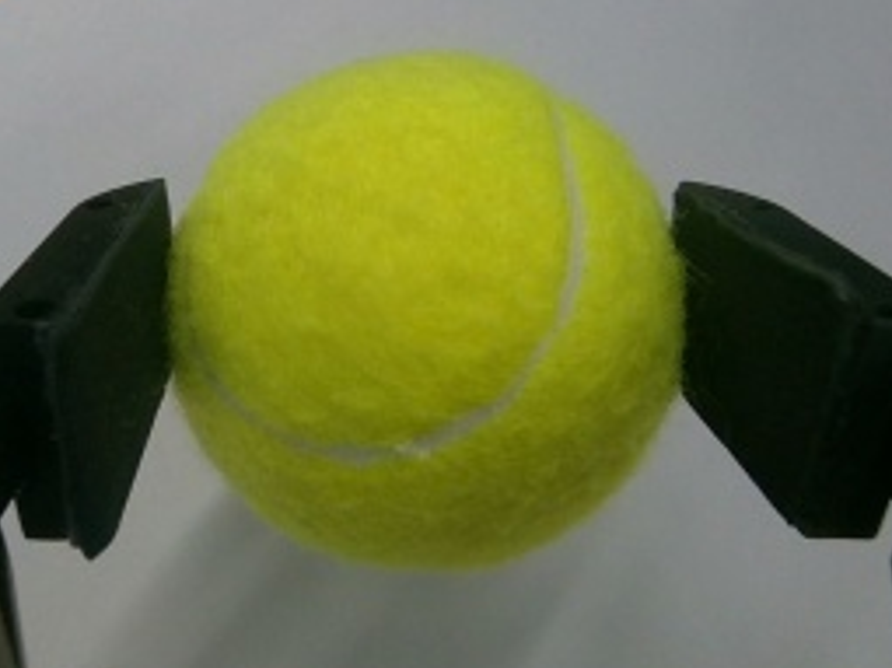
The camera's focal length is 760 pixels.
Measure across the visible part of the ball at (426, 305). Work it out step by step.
Physical size ≈ 5.4 cm
Endpoints: (426, 54), (426, 564)
Size in pixels = 564 - 54 = 510 px
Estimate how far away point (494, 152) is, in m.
0.071
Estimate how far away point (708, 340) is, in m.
0.096
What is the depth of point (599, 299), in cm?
7.1
